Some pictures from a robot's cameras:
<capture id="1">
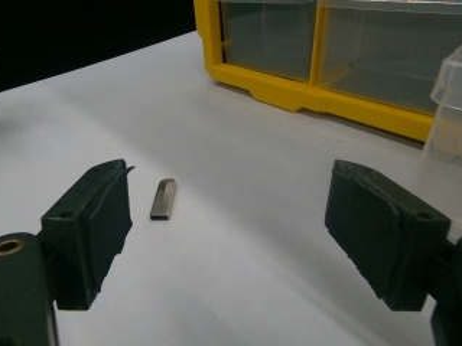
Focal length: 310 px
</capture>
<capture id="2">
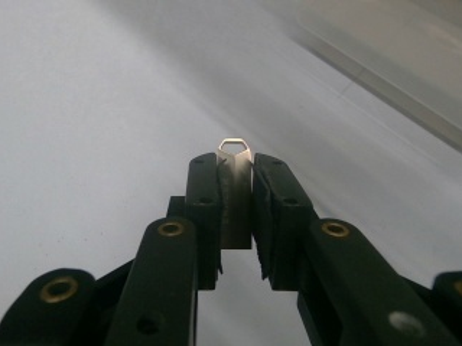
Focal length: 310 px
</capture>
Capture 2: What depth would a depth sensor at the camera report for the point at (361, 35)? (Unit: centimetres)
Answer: The depth is 18.3 cm.
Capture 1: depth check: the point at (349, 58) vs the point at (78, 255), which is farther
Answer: the point at (349, 58)
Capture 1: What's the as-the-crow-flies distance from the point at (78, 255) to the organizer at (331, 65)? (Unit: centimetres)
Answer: 25.2 cm or so.
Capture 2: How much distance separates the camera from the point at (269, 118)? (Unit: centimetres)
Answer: About 16.6 cm from the camera.
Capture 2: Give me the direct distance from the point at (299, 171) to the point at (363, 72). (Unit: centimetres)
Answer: Approximately 6.8 cm.
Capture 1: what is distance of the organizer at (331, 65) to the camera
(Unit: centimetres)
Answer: Roughly 26.5 cm from the viewpoint.
